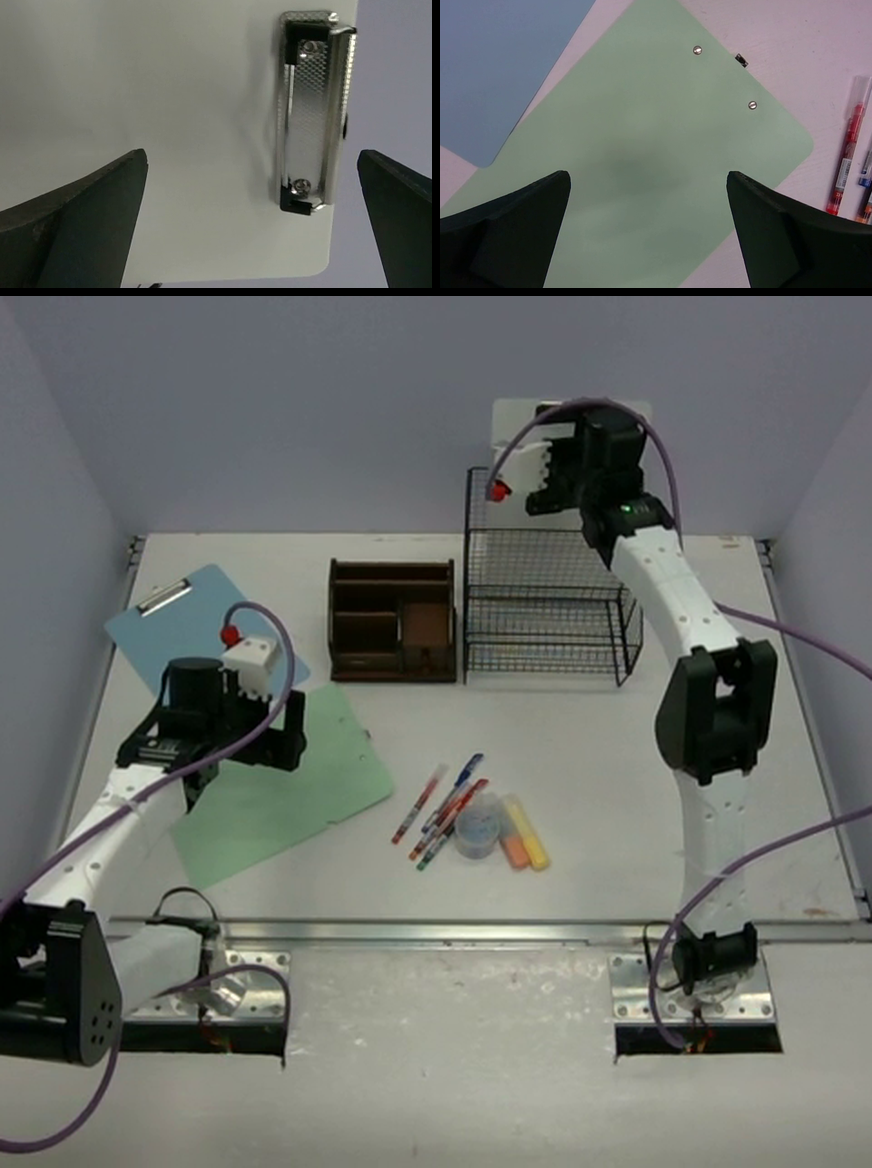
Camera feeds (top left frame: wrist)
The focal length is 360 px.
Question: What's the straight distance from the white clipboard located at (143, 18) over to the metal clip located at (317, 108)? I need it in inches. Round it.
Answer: Just about 3 in.

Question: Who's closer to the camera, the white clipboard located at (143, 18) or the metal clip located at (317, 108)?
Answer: The white clipboard is closer.

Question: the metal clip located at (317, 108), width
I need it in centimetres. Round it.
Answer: 3 cm

